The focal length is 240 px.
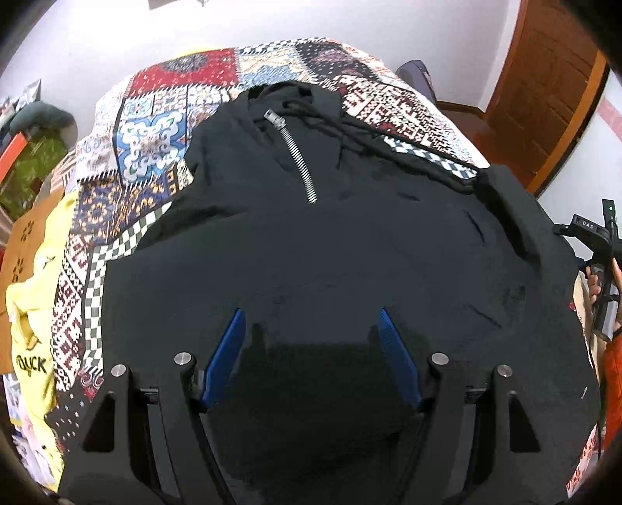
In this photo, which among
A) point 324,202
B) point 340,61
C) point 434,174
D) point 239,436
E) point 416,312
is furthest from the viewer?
point 340,61

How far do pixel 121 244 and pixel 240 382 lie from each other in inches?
10.64

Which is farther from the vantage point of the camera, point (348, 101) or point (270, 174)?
point (348, 101)

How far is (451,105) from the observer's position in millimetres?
1398

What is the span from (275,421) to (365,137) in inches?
10.42

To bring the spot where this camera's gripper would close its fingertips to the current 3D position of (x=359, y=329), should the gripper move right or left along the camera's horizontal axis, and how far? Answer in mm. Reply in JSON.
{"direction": "right", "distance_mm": 34}

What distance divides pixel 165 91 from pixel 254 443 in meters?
0.533

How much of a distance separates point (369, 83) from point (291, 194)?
1.121 feet

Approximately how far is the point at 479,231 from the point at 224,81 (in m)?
0.526

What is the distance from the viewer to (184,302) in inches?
6.48

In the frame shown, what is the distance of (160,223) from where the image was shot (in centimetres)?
19.5

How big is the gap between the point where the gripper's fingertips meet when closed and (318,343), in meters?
0.038

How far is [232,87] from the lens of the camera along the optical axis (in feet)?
1.263

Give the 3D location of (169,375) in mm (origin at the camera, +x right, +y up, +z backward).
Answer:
(-47, -42, -61)

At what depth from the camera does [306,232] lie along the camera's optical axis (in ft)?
0.624

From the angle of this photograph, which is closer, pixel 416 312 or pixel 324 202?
pixel 416 312

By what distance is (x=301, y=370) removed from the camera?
14.4cm

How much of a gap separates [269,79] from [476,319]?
52.2 cm

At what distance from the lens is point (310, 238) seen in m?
0.189

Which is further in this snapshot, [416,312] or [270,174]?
[270,174]

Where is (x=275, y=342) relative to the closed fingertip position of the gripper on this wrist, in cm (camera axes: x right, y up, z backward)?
(-2.5, -2.8, -2.3)

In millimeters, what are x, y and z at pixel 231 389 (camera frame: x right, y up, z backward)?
(-53, -93, -134)

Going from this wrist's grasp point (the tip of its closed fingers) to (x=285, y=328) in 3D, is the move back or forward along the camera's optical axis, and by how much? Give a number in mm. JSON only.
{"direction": "forward", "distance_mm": 28}

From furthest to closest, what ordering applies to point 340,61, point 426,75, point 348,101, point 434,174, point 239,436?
point 426,75
point 340,61
point 348,101
point 434,174
point 239,436

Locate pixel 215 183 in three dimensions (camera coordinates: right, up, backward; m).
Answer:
(-0.088, 0.061, -0.202)

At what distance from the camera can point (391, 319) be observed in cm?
10.0

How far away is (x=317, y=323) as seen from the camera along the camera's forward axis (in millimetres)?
162
